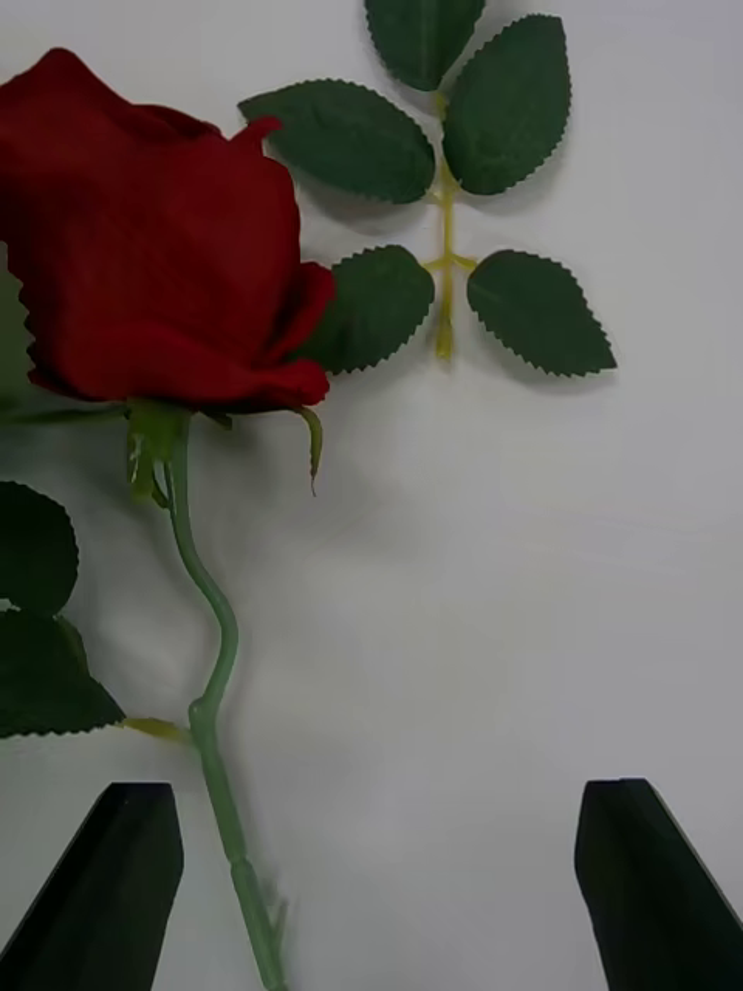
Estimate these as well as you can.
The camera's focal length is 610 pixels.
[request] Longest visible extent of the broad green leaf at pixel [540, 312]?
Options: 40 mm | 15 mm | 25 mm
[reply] 40 mm
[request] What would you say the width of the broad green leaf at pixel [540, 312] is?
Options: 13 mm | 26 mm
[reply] 26 mm
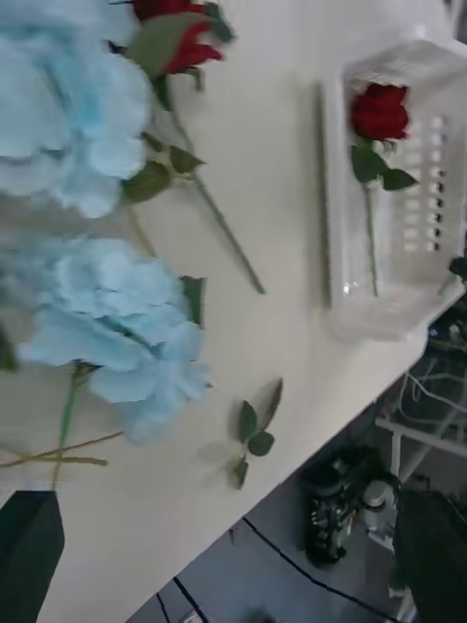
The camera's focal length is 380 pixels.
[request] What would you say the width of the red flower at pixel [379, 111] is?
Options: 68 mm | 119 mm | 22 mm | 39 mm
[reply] 68 mm
